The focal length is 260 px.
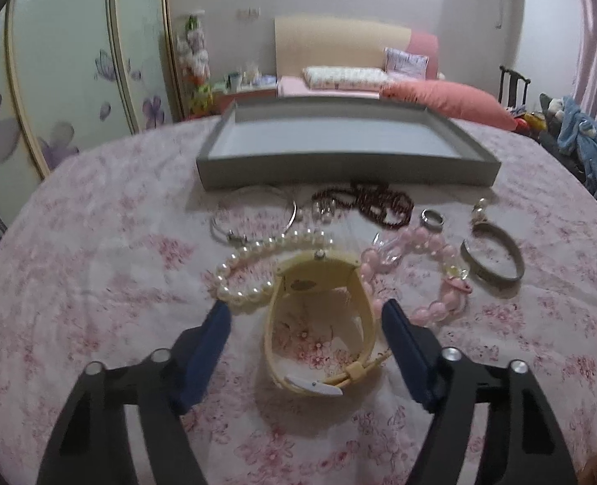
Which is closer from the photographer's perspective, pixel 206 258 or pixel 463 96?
pixel 206 258

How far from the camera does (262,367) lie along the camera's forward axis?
0.410 feet

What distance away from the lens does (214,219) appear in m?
0.208

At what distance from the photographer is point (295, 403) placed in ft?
0.364

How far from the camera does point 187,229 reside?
0.200 m

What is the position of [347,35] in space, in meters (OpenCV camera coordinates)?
(0.390, -1.709, 1.573)

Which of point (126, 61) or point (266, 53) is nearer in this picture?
point (126, 61)

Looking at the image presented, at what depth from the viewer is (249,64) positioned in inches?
69.01

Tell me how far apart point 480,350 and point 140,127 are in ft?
5.849

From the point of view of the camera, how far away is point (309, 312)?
14.7cm

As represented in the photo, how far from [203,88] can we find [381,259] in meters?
2.116

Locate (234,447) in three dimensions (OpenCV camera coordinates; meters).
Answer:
(-0.033, 0.101, 0.093)

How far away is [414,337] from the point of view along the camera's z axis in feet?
0.267

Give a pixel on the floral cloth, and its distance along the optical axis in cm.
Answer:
(99,302), 14.8 cm

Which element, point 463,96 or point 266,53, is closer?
point 463,96

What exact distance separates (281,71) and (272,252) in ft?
6.998

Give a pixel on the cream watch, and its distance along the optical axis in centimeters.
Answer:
(320, 323), 14.2 centimeters

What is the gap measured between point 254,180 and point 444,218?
17.8 cm

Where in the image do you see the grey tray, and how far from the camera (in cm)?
(342,144), 29.8 cm

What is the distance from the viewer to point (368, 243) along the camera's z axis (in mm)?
184
